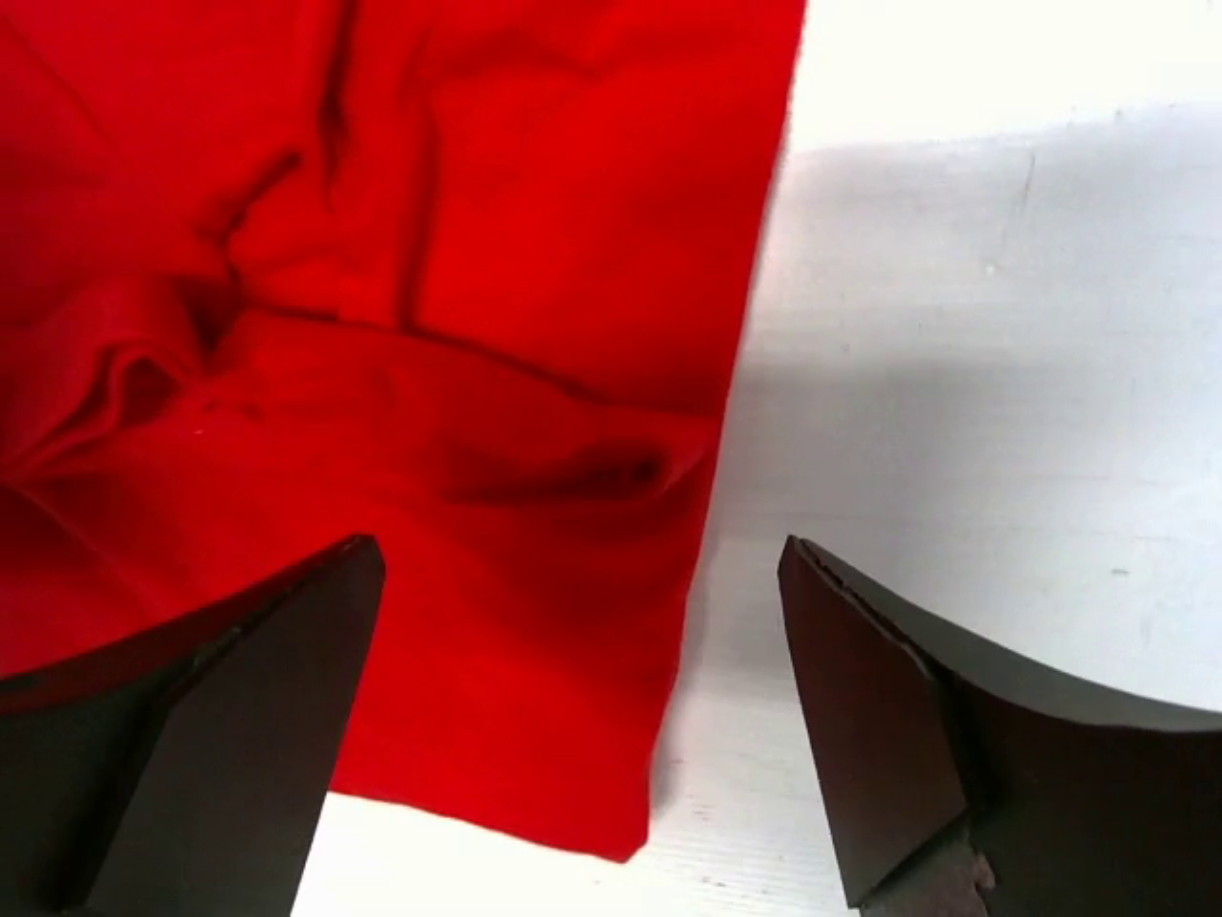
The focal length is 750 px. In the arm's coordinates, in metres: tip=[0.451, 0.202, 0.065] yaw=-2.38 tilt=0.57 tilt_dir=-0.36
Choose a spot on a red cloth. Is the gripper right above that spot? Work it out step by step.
Red cloth: pixel (392, 268)
Where the gripper would land: (632, 476)
Offset right in the image: about -0.061 m
Offset up in the image: about 0.048 m
Image right, in the arm's axes = (cos(yaw), sin(yaw)) = (cos(-2.38), sin(-2.38)) = (-0.724, -0.690)
Image up, in the arm's axes = (-sin(yaw), cos(yaw)) = (0.690, -0.724)
Move = offset right * image right + offset up * image up = -0.061 * (-0.724, -0.690) + 0.048 * (0.690, -0.724) = (0.077, 0.007) m
Target = tip + move = (0.451, 0.202) + (0.077, 0.007) = (0.528, 0.209) m
Length of the move = sqrt(0.077^2 + 0.007^2) = 0.077 m
Lined up (within 0.02 m)? 0.077 >= 0.02, so no
